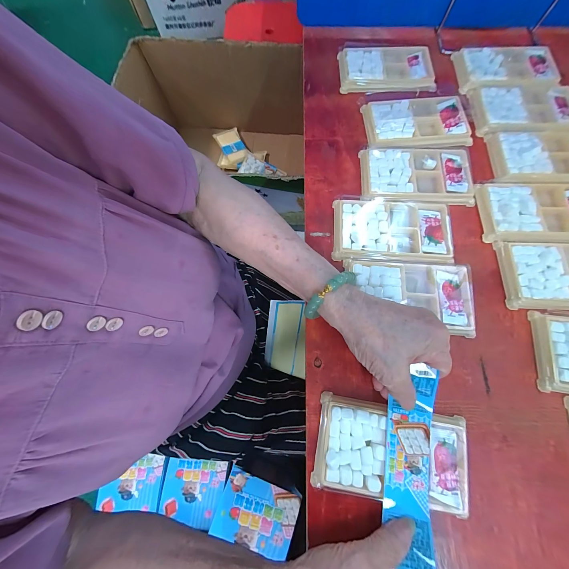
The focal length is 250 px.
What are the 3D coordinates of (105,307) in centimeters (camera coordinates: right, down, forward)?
(-13.9, 1.8, 19.1)

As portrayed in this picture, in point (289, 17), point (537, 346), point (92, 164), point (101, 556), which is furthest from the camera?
point (289, 17)

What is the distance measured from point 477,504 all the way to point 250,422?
26.9 cm

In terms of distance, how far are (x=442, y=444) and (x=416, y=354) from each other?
0.109 m

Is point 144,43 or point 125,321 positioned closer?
point 125,321

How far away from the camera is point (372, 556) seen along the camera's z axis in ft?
0.560

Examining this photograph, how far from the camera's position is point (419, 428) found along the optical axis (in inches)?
8.76

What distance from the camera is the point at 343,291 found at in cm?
20.2

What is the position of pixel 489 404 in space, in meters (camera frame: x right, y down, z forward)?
(0.204, 0.119, 0.244)

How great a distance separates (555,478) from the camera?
0.227 meters

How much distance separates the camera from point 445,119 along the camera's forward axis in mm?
336

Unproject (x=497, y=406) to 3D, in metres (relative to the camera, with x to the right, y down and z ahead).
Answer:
(0.211, 0.121, 0.243)

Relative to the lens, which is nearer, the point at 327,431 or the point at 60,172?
the point at 60,172

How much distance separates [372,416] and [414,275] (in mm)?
154

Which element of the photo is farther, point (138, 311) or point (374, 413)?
point (374, 413)

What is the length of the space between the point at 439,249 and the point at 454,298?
5.9 centimetres

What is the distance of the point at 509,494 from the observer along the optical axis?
0.222m

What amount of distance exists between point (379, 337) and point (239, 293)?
0.772 feet

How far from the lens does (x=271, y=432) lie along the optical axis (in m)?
0.388

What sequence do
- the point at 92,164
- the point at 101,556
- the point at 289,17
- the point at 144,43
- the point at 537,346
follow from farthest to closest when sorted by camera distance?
the point at 289,17 > the point at 144,43 > the point at 537,346 > the point at 101,556 > the point at 92,164

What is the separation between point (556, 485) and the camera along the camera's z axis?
0.740 ft

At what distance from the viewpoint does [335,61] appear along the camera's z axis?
1.292ft

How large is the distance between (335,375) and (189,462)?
55.8 centimetres
